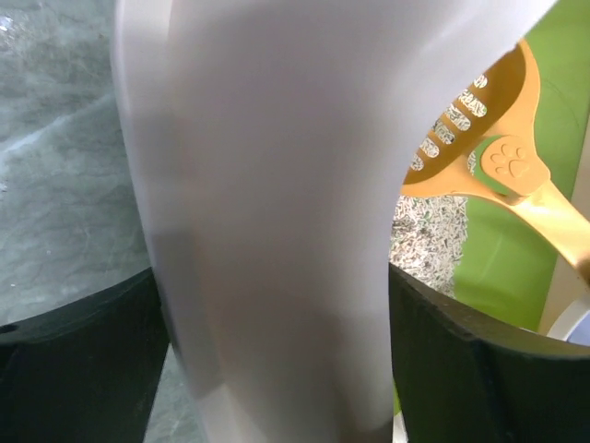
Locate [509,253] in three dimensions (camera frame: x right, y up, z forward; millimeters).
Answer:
(186, -25, 308)

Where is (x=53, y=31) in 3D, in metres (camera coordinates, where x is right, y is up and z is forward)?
(-0.096, 0.076, 0.142)

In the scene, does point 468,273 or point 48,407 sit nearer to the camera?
point 48,407

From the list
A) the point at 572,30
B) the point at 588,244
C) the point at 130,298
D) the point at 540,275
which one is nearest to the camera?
the point at 130,298

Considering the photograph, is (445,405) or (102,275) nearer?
(445,405)

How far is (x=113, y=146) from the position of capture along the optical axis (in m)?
0.166

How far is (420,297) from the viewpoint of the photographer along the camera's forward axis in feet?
0.330

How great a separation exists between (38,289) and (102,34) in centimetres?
11.8

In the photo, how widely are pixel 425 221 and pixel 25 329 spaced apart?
0.932ft

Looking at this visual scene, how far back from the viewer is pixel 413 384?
0.342ft

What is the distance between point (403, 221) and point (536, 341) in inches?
8.69

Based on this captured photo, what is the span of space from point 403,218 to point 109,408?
0.240 m

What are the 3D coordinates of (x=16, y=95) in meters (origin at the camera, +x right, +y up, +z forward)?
(-0.110, 0.051, 0.142)

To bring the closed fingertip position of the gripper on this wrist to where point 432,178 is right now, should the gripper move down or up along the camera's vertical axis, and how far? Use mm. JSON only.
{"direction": "up", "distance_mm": 41}

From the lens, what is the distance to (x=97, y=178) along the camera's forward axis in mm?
166

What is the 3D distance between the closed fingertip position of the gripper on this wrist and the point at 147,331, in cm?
5.6

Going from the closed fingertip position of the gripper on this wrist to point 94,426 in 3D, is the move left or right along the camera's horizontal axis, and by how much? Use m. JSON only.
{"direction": "left", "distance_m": 0.042}

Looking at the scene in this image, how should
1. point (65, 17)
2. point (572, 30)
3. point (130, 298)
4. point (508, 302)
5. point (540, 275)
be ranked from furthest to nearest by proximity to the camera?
point (508, 302)
point (540, 275)
point (572, 30)
point (65, 17)
point (130, 298)

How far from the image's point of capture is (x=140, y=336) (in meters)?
0.110

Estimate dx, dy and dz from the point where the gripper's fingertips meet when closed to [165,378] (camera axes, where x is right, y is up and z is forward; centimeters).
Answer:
(-7.3, -7.7, 7.1)

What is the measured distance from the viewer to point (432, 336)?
0.090 metres

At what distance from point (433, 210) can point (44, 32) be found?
27.9cm

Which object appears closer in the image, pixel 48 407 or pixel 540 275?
pixel 48 407

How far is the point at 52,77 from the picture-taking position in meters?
0.146

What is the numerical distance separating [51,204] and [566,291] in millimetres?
331

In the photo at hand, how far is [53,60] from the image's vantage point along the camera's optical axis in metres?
0.144

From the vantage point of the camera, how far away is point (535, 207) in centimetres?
17.7
